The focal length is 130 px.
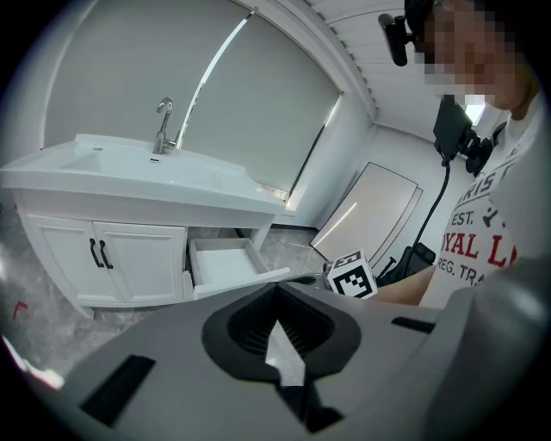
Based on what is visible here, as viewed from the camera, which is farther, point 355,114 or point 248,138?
point 355,114

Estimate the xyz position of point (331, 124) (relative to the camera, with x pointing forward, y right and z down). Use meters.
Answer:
(1.808, 0.920, -1.627)

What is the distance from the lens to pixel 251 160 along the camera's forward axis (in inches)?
65.29

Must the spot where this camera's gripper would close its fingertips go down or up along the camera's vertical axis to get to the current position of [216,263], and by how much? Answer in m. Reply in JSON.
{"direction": "down", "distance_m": 0.116}

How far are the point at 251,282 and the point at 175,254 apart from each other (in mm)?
311

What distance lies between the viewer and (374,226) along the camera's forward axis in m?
1.742

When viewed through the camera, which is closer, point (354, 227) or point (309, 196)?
point (354, 227)

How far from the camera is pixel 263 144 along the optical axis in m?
1.605

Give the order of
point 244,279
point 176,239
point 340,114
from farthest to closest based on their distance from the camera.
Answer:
point 340,114 → point 176,239 → point 244,279

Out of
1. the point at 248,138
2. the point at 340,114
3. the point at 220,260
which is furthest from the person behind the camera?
the point at 340,114

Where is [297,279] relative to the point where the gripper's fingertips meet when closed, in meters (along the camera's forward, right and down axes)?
(0.162, 0.039, 0.076)

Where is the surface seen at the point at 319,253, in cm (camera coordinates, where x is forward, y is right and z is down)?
(215.5, 75.1, 56.9)

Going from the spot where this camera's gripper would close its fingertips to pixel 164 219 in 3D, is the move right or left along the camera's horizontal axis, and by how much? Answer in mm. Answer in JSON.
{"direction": "left", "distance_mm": 338}

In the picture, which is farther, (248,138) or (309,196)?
(309,196)

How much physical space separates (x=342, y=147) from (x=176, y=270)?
273.6 centimetres

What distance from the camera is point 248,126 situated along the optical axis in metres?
1.367

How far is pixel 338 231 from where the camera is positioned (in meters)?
2.060

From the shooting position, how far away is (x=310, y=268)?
5.512 feet

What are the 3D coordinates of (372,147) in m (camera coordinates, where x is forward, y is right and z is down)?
(2.174, 2.027, -1.549)

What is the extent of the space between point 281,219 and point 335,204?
1.415m

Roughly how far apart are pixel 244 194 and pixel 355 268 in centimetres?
38.1

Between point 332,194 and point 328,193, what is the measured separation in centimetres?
17.8

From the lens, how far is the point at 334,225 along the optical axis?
6.986 feet

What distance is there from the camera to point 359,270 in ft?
0.583

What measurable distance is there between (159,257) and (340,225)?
227.2cm

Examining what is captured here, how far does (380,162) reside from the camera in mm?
2064

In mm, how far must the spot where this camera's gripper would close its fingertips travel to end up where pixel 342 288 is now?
133
